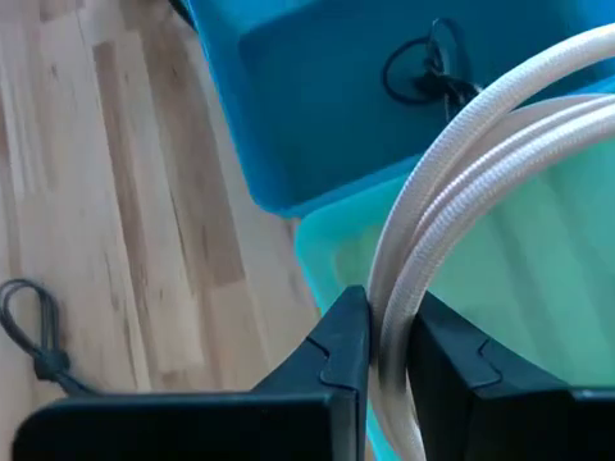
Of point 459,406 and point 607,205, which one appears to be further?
point 607,205

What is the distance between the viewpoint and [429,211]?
0.086m

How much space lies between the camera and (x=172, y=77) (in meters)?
0.353

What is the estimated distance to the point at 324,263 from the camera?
0.296m

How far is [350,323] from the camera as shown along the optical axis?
8.0cm

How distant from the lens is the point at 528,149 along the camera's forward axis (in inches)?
3.02

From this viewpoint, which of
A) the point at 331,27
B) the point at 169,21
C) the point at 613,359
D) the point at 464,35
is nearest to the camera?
the point at 613,359

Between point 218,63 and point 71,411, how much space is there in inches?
10.83

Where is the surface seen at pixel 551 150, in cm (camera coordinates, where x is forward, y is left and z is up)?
(7.6, -4.7, 1.6)

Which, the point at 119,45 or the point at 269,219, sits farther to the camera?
the point at 119,45

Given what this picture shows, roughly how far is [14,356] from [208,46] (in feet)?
0.915

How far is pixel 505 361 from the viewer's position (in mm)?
63

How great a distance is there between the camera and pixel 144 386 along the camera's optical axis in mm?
315

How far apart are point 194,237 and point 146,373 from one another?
0.105 metres

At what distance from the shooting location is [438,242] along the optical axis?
0.267ft

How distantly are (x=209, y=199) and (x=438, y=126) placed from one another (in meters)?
0.181

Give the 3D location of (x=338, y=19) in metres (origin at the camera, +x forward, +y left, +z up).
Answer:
(0.326, -0.025, 0.166)
